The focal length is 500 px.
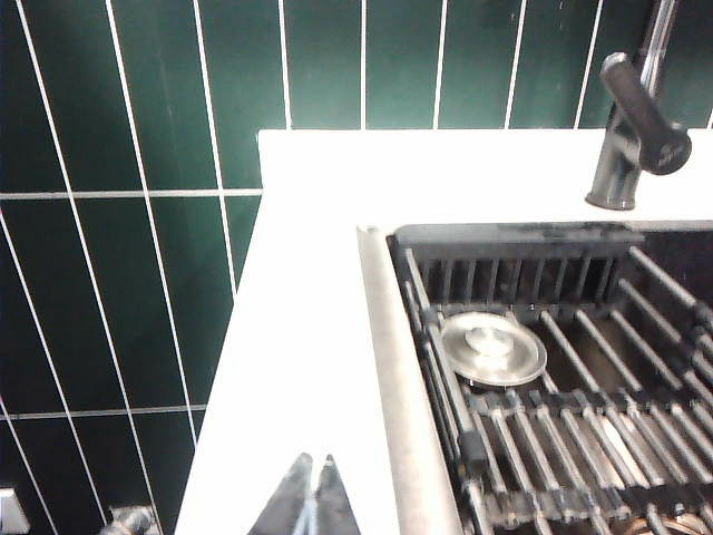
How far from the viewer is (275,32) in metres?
0.48

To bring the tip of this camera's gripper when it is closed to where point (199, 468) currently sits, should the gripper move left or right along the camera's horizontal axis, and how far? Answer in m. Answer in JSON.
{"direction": "left", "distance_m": 0.063}

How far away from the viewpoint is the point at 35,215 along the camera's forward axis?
0.54 metres

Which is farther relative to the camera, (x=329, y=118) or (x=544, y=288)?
(x=329, y=118)

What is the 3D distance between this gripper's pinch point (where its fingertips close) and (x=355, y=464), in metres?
0.14

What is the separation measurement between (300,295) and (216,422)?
119mm

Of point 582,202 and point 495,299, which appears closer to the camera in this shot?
point 495,299

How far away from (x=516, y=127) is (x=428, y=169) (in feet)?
0.34

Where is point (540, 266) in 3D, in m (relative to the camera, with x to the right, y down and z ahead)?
(0.151, -0.002, 0.436)

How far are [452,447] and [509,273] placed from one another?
0.22 meters

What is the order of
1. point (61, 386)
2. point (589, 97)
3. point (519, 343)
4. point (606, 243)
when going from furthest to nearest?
point (61, 386), point (589, 97), point (606, 243), point (519, 343)

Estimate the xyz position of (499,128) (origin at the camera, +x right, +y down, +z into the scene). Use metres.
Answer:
(0.144, -0.151, 0.546)

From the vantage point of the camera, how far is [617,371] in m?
0.40

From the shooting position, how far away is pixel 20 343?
0.61m

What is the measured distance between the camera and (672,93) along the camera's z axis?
54.4 cm

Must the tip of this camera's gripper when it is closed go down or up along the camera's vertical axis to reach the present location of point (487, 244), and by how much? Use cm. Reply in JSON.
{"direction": "up", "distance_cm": 5.8}

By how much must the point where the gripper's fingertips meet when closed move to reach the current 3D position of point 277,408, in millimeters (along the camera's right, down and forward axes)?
(-34, 31, 156)

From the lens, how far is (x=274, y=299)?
339 millimetres

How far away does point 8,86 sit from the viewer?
482 millimetres

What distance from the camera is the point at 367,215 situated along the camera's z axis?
476 mm

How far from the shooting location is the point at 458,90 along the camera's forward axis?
524 mm

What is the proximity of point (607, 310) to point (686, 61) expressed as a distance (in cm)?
28.8

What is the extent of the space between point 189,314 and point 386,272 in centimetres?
33.6

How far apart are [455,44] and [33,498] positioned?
83.1 cm

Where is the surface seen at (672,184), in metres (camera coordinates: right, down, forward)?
(0.349, -0.096, 0.580)

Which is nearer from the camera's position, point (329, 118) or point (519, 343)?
point (519, 343)

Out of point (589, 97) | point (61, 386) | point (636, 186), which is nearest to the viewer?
point (636, 186)
